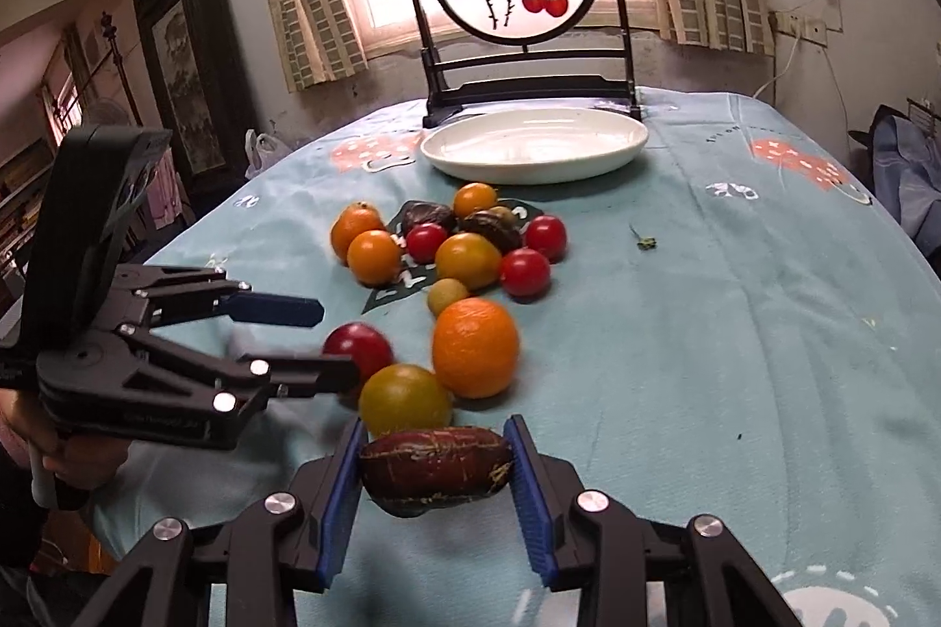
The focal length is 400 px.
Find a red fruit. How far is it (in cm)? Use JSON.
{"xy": [546, 234], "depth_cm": 24.8}
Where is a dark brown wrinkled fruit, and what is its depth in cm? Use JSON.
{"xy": [412, 471], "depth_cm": 9.6}
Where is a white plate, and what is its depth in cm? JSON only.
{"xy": [539, 146], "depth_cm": 42.6}
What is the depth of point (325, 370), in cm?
16.4
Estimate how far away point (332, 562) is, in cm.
6.8
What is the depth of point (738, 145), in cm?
33.7
